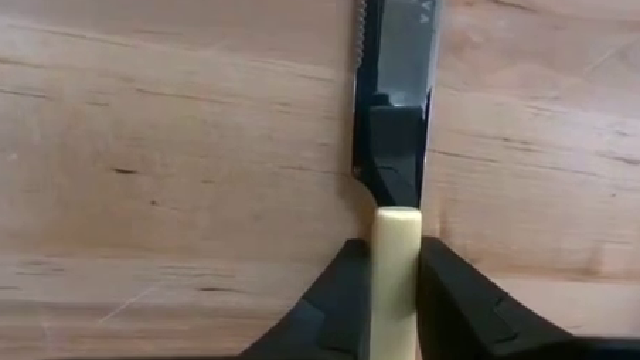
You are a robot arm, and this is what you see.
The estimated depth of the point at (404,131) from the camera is 9cm.
